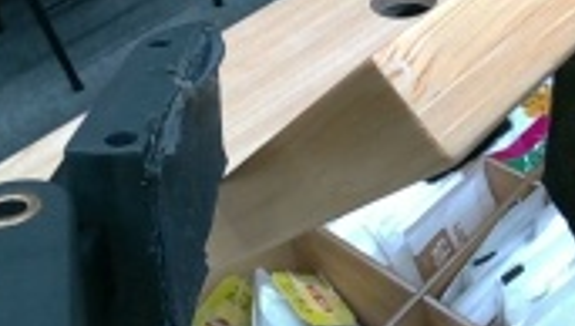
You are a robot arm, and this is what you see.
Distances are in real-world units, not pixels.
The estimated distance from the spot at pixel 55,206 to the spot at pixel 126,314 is 0.7 inches.
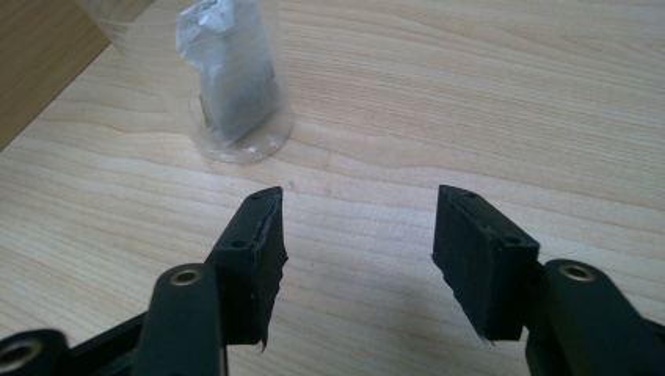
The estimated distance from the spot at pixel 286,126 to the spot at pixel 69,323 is 4.6 inches.
